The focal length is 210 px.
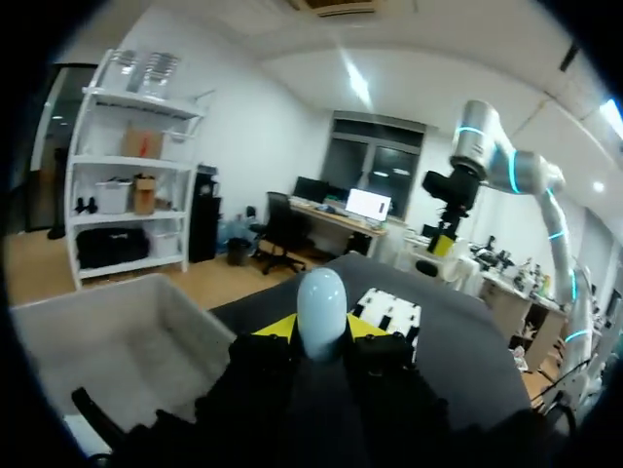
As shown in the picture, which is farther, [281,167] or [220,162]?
[281,167]

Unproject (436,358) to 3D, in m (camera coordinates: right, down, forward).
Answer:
(0.225, 0.233, 0.301)

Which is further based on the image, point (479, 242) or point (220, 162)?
point (479, 242)

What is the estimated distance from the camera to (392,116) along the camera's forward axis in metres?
2.595

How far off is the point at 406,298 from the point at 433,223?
2419 millimetres

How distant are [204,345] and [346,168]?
132.81 inches

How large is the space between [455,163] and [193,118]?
2.177 m

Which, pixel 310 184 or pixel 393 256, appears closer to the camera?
pixel 393 256

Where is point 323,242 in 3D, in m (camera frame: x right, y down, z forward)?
(0.042, 0.055, 2.911)

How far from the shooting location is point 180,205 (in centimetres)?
169.3

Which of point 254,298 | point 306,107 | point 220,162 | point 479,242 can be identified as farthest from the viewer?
point 306,107

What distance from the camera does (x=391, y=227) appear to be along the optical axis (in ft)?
8.958

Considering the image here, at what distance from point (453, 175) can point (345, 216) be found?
2321 millimetres

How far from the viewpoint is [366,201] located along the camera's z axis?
261.1 cm

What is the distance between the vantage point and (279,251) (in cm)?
252.7

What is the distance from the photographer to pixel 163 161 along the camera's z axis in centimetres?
113.3

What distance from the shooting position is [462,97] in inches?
53.59

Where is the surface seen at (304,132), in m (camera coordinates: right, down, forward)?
(-0.271, -1.747, 3.050)

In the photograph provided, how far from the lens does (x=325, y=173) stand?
11.309 ft

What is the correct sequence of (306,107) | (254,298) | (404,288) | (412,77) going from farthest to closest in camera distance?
(306,107), (412,77), (404,288), (254,298)

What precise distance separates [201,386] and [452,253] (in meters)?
1.459

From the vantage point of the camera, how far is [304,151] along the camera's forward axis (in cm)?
319.0

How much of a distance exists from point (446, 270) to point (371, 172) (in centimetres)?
224.7
